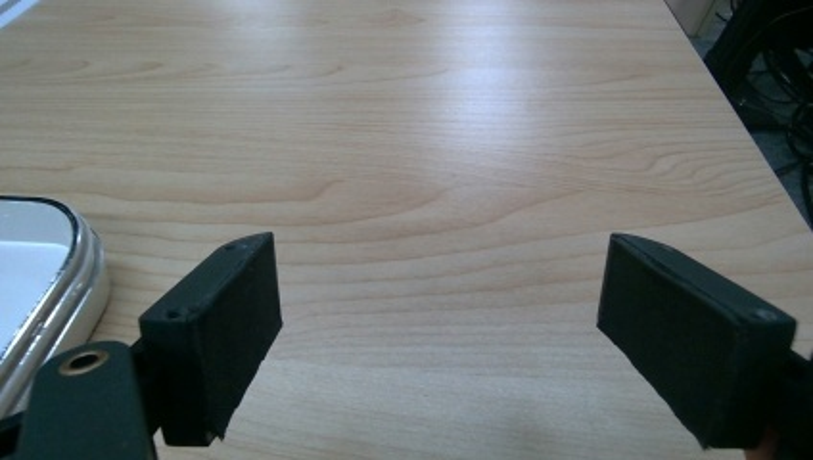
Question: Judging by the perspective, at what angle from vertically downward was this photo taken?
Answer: 38 degrees.

